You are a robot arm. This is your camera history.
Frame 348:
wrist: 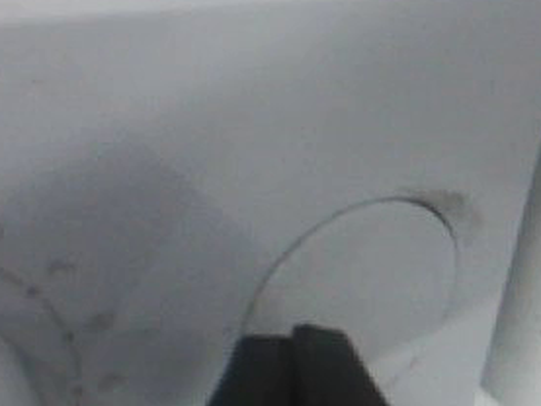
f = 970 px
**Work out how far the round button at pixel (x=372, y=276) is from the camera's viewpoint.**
approx. 0.131m

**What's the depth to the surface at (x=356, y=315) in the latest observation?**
approx. 0.134m

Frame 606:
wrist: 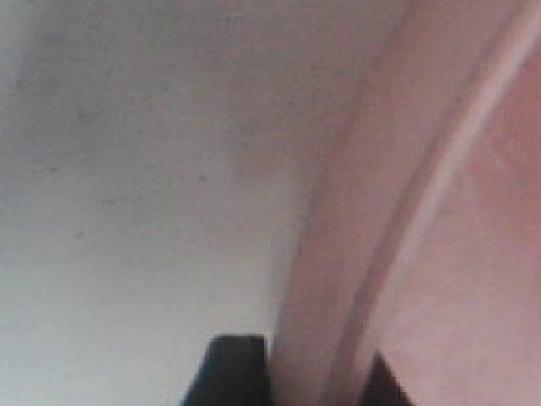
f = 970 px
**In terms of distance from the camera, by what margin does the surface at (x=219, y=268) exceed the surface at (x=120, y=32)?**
approx. 0.024m

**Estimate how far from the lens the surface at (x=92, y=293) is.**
approx. 0.153m

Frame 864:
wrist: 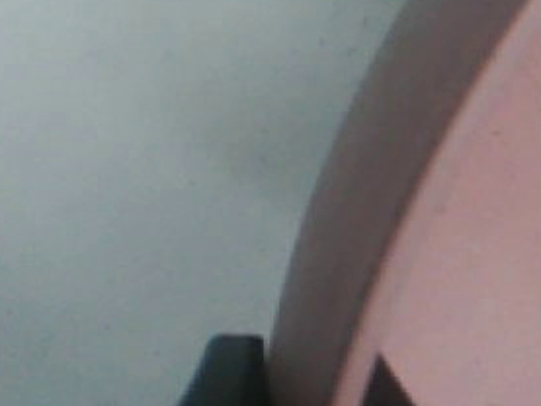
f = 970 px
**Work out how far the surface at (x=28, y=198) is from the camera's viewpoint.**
approx. 0.255m

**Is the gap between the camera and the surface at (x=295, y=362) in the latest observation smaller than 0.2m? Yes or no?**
yes

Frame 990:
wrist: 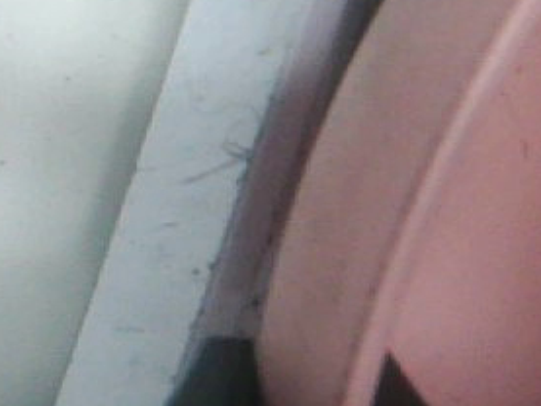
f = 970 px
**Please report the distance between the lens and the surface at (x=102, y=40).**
approx. 0.174m

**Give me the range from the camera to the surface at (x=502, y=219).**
approx. 0.114m

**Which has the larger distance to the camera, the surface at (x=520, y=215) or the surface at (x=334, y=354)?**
the surface at (x=520, y=215)

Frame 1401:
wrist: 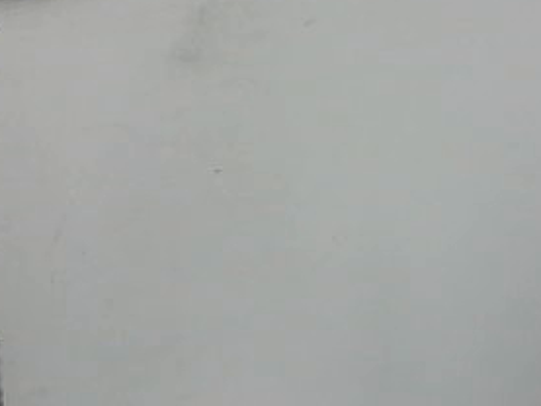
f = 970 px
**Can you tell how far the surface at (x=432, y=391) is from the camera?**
approx. 0.388m

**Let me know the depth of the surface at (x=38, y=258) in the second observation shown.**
approx. 0.147m

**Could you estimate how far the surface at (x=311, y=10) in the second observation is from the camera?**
approx. 0.147m

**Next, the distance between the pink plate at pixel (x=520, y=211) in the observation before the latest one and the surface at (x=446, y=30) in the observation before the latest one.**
approx. 0.041m

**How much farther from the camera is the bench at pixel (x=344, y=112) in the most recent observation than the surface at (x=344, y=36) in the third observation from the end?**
0.183m

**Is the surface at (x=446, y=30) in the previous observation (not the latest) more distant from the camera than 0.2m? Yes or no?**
no

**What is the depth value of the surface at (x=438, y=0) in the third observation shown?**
approx. 0.085m

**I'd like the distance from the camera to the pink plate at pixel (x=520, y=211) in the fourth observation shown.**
approx. 0.115m

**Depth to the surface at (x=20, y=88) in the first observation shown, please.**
approx. 0.095m

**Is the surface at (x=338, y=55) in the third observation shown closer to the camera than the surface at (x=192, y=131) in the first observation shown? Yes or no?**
no

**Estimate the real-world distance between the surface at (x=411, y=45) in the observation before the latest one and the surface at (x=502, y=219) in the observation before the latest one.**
approx. 0.037m

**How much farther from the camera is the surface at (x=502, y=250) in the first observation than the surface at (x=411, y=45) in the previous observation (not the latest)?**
0.059m

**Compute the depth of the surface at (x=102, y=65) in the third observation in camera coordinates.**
approx. 0.253m

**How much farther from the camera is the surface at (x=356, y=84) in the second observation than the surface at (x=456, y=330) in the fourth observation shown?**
0.040m

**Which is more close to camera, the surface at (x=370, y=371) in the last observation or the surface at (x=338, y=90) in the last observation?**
the surface at (x=370, y=371) in the last observation

